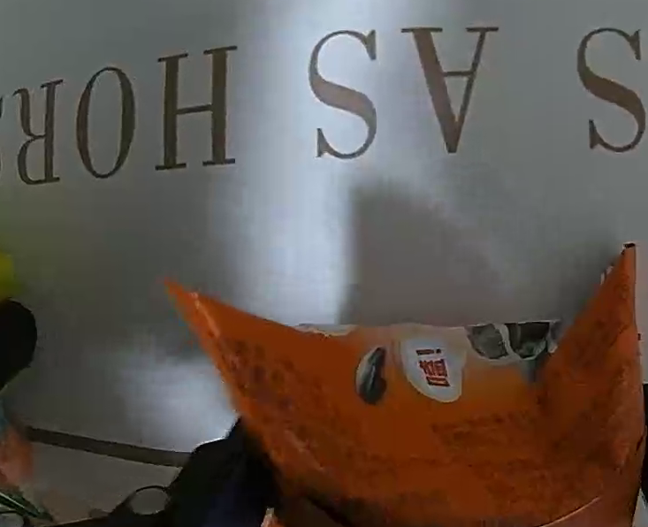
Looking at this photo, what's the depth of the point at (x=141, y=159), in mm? Approx. 136 millimeters.
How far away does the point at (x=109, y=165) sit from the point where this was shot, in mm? Approx. 139 millimeters.
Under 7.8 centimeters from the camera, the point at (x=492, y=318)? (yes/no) No.
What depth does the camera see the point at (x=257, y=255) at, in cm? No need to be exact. Approx. 13 centimeters.
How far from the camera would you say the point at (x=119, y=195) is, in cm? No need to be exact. Approx. 14 centimeters.
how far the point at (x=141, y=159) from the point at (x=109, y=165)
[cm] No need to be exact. Approx. 1 centimeter.
